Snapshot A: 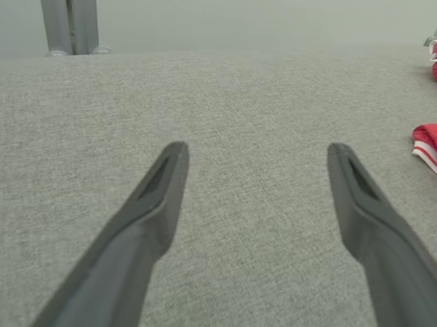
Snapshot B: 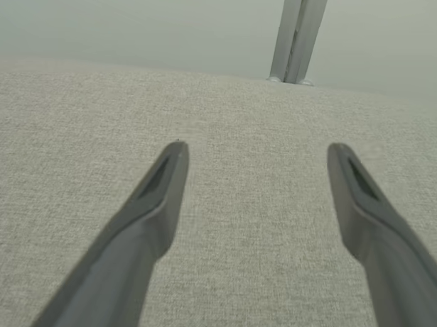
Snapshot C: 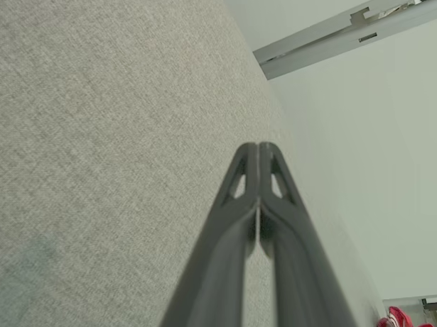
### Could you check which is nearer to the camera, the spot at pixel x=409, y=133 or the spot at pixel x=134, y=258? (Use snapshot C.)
the spot at pixel x=134, y=258

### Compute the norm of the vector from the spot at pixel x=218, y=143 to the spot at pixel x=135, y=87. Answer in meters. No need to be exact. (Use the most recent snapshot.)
roughly 0.08 meters

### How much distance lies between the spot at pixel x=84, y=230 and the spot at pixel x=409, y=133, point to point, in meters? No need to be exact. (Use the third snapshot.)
roughly 0.76 meters

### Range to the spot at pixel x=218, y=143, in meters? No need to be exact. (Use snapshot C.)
roughly 0.27 meters

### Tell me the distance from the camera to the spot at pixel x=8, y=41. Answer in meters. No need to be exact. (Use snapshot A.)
roughly 0.52 meters

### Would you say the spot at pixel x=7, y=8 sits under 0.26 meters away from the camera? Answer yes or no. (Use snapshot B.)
no

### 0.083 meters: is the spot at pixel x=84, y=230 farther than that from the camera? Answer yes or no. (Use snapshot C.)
yes

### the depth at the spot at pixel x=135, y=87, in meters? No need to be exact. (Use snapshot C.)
roughly 0.21 meters

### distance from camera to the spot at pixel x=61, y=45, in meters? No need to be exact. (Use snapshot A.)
roughly 0.56 meters

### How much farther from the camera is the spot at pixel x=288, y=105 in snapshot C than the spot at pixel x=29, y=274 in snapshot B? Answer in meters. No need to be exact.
0.59 meters

